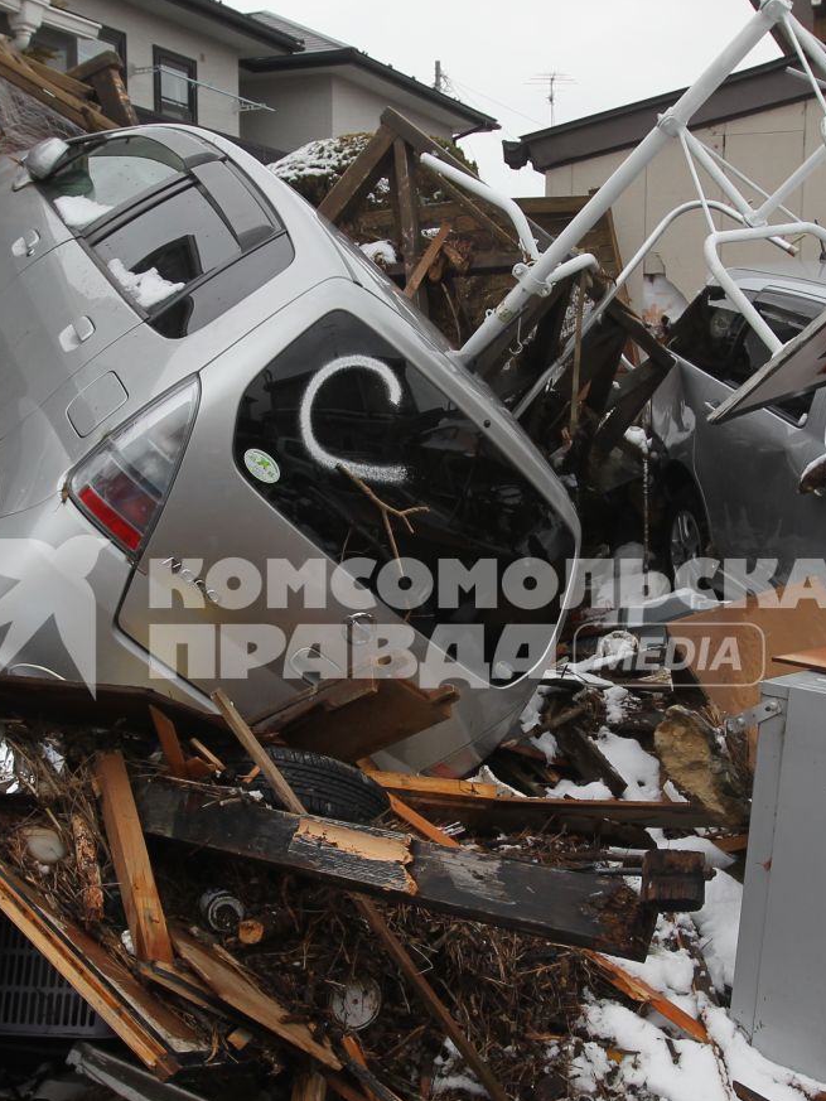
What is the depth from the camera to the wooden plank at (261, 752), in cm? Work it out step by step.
Edges: (211, 689), (300, 815)
Actual size across the line of sight ≈ 37.4 cm
Size in pixels = √((300 − 211)² + (815 − 689)²) = 154 px
Focal length ≈ 1280 px
Distance from the camera = focal length × actual size ÷ size in pixels = 1280 × 37.4 ÷ 154 = 310.9 cm
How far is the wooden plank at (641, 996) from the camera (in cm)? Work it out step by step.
Edges: (584, 957), (712, 1039)
Actual size across the line of sight ≈ 40.2 cm
Size in pixels = √((712 − 584)² + (1039 − 957)²) = 152 px
Distance from the camera = focal length × actual size ÷ size in pixels = 1280 × 40.2 ÷ 152 = 338.5 cm
